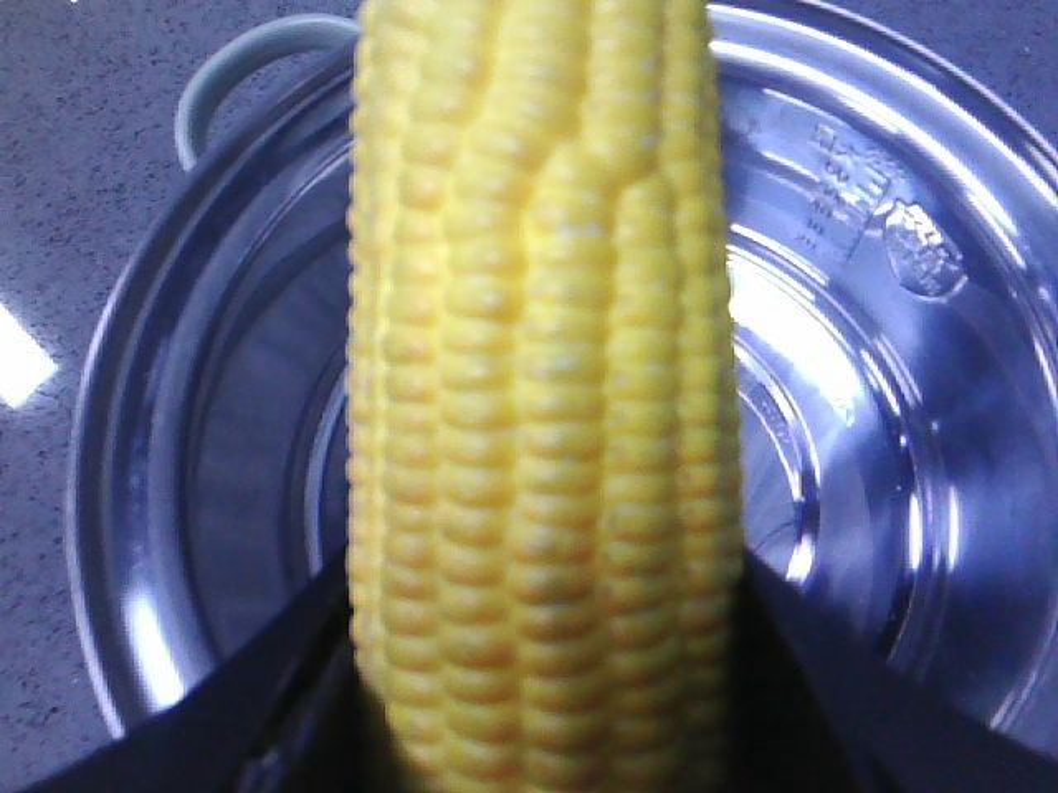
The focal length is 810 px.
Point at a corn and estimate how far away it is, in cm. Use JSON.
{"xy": [546, 544], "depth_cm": 8.0}
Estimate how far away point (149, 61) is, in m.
0.405
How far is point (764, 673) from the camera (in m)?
0.081
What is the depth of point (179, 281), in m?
0.200
